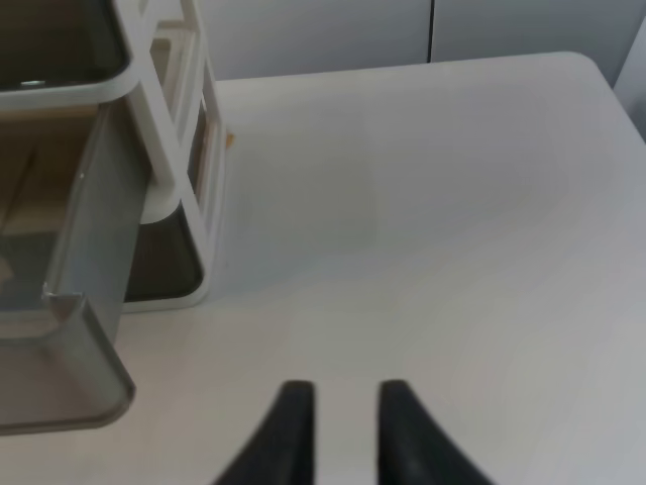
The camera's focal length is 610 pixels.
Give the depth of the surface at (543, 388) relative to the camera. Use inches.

15.6 inches.

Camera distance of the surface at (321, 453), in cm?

38.0 centimetres.

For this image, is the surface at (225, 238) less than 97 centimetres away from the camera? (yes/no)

Yes.

